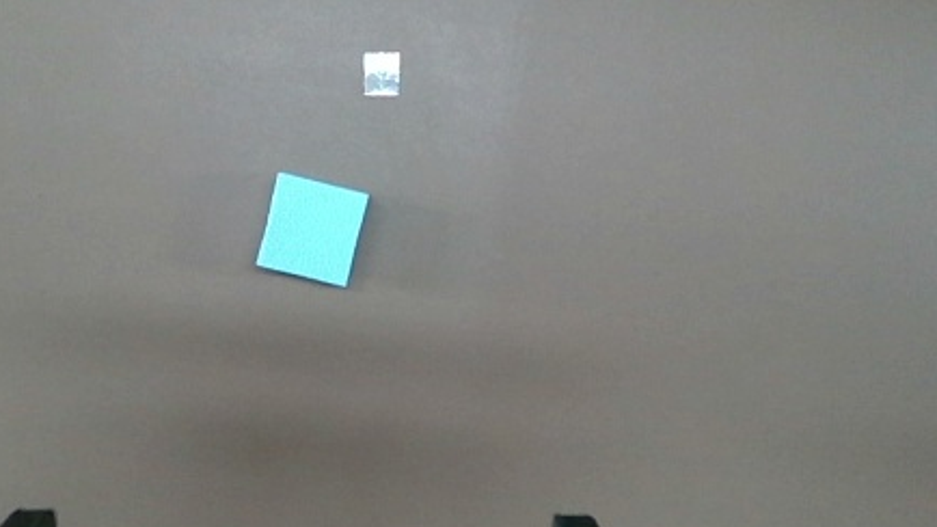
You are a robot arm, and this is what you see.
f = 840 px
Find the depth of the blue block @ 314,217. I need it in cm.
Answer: 53.0 centimetres
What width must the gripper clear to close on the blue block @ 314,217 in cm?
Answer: 5.7 centimetres
